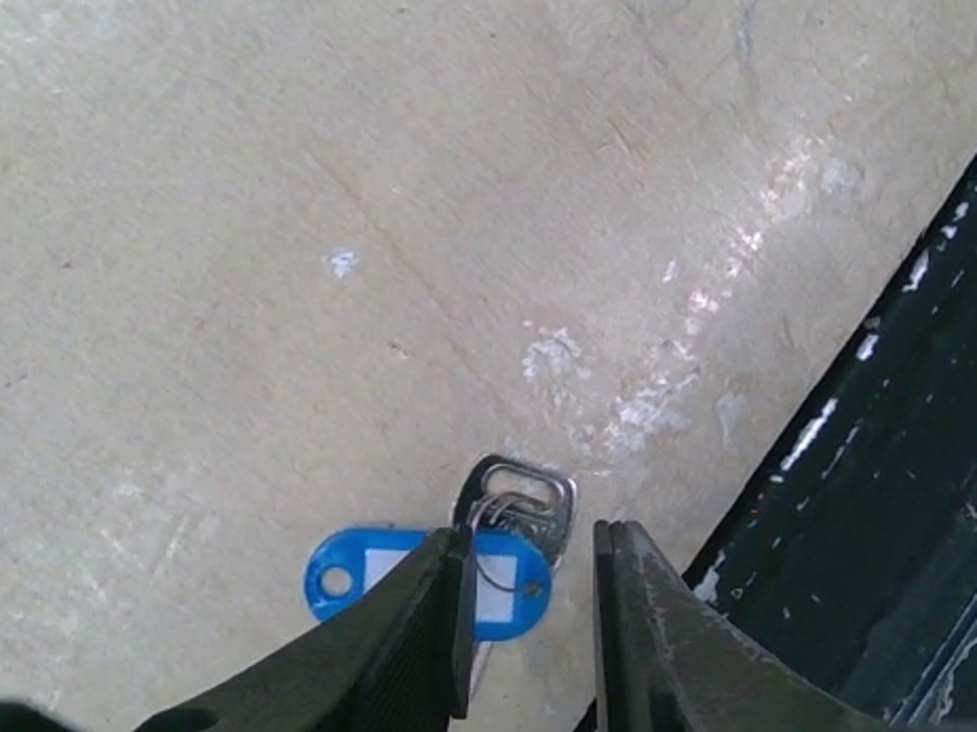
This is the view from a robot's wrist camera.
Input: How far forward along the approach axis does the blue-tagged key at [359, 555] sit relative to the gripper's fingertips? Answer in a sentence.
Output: Counting only the direction the gripper points, the blue-tagged key at [359, 555] is ahead of the jaw tips by 1.3 centimeters.
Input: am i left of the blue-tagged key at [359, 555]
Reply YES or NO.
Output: NO
